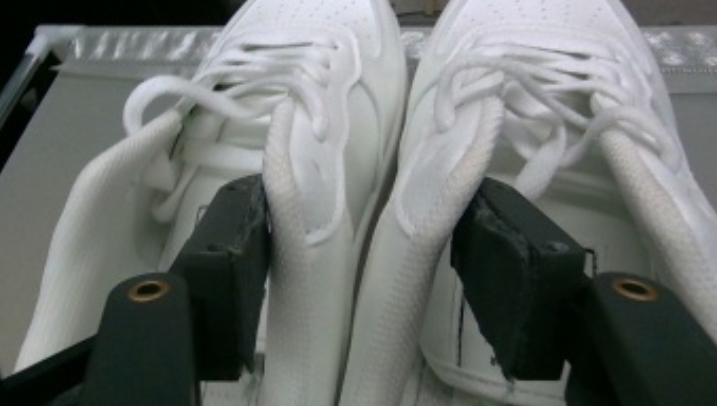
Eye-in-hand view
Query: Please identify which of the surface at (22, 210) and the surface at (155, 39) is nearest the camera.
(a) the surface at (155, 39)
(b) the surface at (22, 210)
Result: (b) the surface at (22, 210)
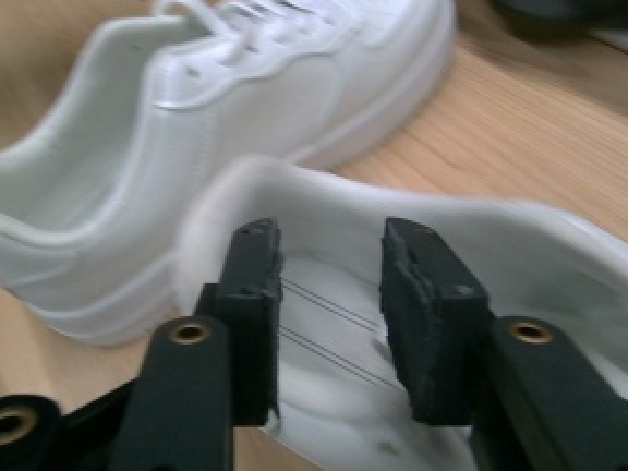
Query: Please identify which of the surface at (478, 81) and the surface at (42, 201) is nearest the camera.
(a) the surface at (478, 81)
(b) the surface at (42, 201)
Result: (b) the surface at (42, 201)
